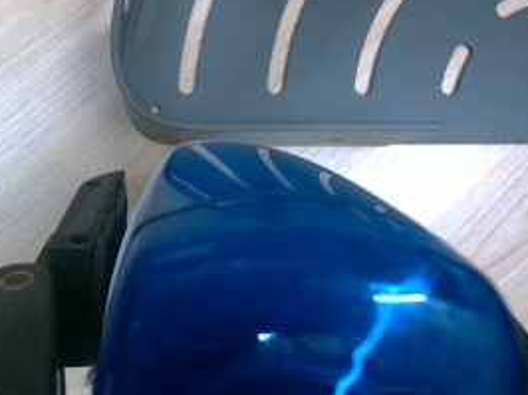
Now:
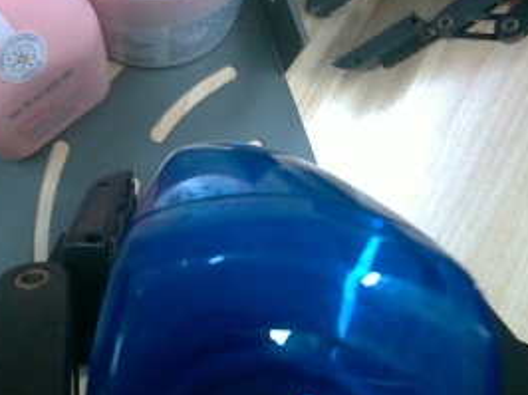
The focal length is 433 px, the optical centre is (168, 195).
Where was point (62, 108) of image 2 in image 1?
out of view
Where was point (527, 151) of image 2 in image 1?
out of view
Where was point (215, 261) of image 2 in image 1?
moved
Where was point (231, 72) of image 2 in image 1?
out of view
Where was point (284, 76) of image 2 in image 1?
out of view
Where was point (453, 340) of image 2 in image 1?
on the gripper
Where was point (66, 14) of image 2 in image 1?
out of view
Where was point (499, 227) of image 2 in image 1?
out of view
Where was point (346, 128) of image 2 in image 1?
out of view
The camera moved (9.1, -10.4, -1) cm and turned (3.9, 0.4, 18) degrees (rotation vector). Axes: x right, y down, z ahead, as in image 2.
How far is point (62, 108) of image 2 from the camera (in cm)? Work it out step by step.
In image 1: out of view, so can't triangulate
Depth ≈ 18.1 cm
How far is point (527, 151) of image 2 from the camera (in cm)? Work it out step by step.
In image 1: out of view, so can't triangulate
Depth ≈ 22.2 cm
